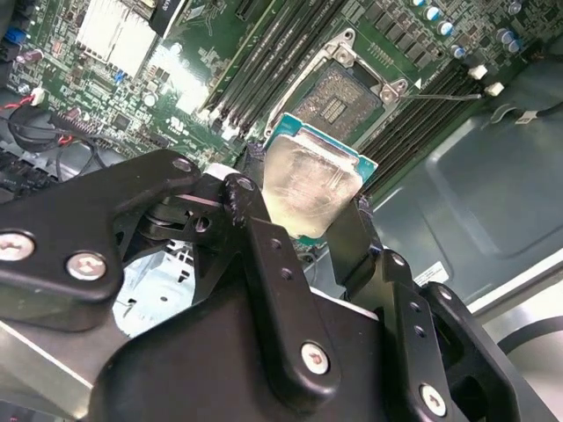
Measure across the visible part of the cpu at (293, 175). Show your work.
True size ≈ 4.0 cm
Opposite edges: (264, 158), (344, 205)
Size in pixels = √((344 − 264)² + (205 − 158)²) = 93 px
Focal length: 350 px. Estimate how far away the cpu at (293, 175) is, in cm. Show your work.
Depth = focal length × true size ÷ size in pixels = 350 × 4.0 ÷ 93 = 15.1 cm
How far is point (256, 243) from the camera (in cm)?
8.4
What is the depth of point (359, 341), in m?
0.081
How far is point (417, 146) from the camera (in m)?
0.291
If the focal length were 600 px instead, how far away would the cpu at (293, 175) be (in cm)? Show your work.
Depth = focal length × true size ÷ size in pixels = 600 × 4.0 ÷ 93 = 25.8 cm
